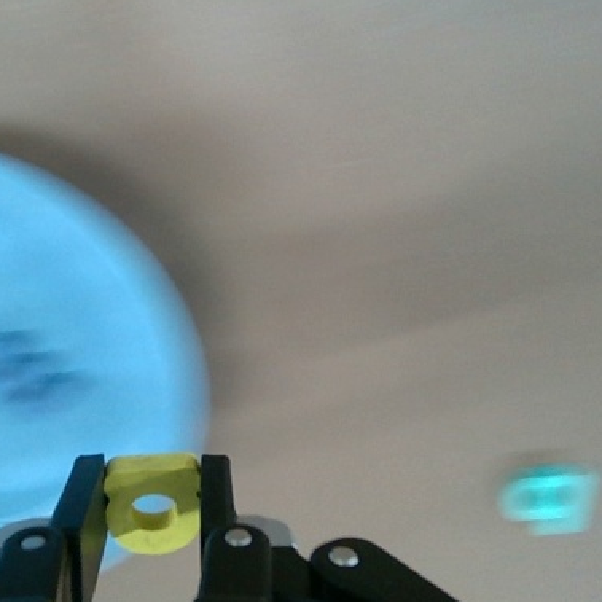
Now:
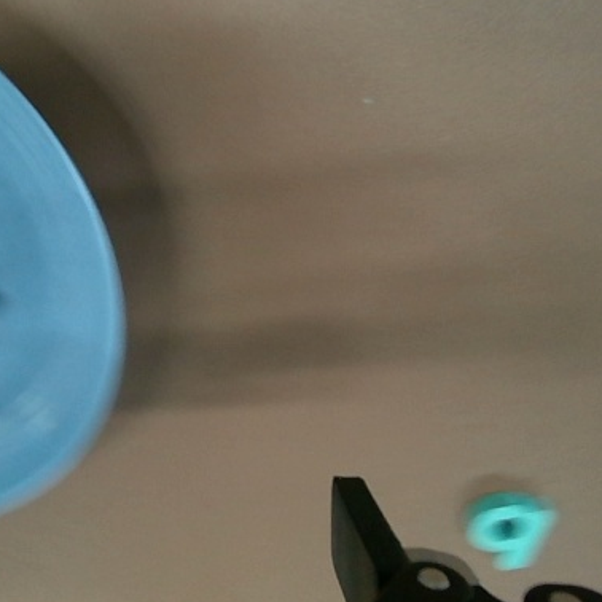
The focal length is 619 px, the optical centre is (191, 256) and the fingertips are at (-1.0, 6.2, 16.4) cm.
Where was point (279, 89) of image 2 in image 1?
[272, 162]
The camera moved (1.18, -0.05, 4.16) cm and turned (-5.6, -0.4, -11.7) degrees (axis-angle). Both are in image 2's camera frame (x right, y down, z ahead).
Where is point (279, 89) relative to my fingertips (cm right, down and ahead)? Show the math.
Same point in image 1: (272, 162)
Lens distortion: small
Corrected for the turn = (272, 162) rotated by (5.6, 0.4, 11.7) degrees = (302, 119)
Disparity in y = 119 - 89 = 30 px
Pixels from centre = 119 - 256 = -137 px
Depth = (focal length × move down - pixels from centre × move ahead) / disparity = (619 × (-0.05) - (-137) × 4.16) / 30 = (-30.95 - (-569.92)) / 30 = 538.97 / 30 = 18.0 cm
Right of the camera = (x - centre x) × depth / focal length = (279 - 191) × 18.0 / 619 = 2.6 cm
Down from the camera = (y - centre y) × depth / focal length = (89 - 256) × 18.0 / 619 = -4.9 cm
From the fingertips = (right, down, depth) - fingertips = (2.6, -4.9, 18.0) - (-1.0, 6.2, 16.4) = (3.6, -11.1, 1.6) cm
If I closed now, would that point be between the fingertips? no
